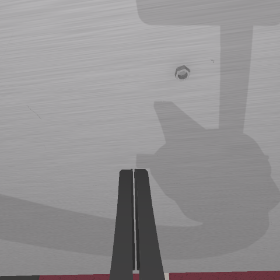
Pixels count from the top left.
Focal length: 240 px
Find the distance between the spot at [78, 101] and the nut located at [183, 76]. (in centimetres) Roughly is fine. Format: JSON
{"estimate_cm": 9}
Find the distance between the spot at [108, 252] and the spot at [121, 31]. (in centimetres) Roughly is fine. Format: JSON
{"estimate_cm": 47}
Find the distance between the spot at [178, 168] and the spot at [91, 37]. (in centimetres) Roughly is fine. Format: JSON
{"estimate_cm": 17}
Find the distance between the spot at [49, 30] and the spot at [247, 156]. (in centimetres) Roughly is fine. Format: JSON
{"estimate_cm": 22}
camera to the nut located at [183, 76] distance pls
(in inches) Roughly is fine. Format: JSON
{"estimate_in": 7}
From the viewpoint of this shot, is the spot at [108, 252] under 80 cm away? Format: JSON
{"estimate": true}
